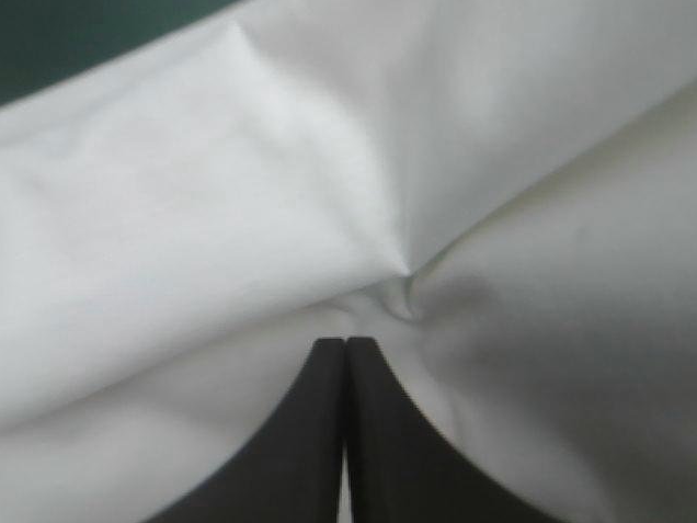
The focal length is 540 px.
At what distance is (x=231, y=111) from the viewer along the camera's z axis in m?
0.162

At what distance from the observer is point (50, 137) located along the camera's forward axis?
0.527ft

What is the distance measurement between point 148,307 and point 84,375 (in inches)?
1.11

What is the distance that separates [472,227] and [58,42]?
13.4 cm

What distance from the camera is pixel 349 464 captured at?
0.349 feet

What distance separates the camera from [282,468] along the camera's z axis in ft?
0.233

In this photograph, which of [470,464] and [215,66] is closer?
[470,464]

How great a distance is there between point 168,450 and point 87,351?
3.9 centimetres

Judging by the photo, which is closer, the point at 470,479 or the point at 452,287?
the point at 470,479

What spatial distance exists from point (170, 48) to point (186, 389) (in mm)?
103

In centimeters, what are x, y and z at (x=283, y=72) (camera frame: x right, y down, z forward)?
(-2.0, -5.7, 16.2)

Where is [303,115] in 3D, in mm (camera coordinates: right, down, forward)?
(-14, -44, 163)

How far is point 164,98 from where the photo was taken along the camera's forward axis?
0.528 ft

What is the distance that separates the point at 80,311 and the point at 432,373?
108 millimetres

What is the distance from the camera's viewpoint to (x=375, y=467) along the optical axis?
0.235ft

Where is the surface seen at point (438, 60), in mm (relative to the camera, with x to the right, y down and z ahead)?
(28, -61, 164)

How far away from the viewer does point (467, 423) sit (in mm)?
170

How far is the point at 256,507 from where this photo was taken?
6.2 centimetres

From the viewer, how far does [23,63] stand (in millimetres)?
155

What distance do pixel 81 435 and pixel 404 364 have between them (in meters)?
0.101
